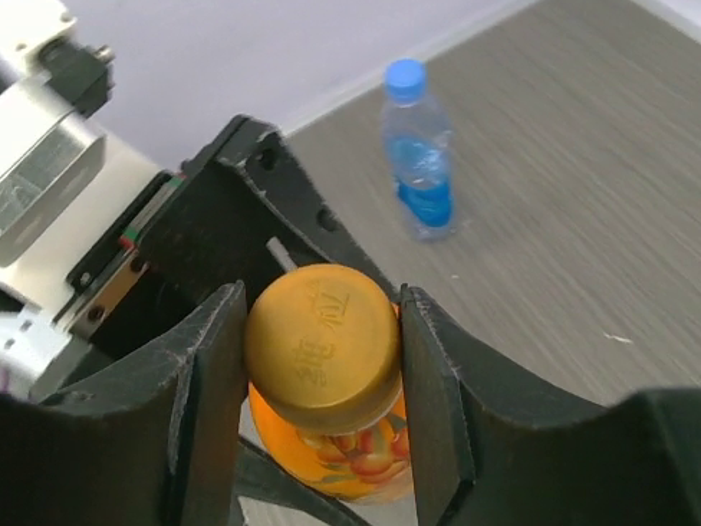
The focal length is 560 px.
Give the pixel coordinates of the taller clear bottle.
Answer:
[421,168]

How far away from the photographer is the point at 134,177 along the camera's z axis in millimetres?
183

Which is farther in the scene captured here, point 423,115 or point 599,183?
point 599,183

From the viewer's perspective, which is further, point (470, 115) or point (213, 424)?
point (470, 115)

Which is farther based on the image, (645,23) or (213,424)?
(645,23)

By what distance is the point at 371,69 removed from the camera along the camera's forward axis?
0.803 m

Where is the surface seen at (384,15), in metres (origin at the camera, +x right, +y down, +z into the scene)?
(0.045, -0.335, 0.742)

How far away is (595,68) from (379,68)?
29.0 cm

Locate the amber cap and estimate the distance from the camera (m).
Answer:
[321, 341], 0.138 m

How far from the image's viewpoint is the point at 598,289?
546 millimetres

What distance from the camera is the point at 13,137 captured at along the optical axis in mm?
126

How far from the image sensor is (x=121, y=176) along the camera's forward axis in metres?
0.180

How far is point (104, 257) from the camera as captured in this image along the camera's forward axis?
179 mm

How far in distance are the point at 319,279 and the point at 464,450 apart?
0.238ft

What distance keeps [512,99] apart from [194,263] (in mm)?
584

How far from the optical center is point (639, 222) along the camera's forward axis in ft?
1.870

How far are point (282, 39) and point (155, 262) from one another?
23.35 inches

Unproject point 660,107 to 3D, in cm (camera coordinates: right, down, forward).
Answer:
(35.0, -17.6, 63.2)

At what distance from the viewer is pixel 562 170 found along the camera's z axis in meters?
0.619
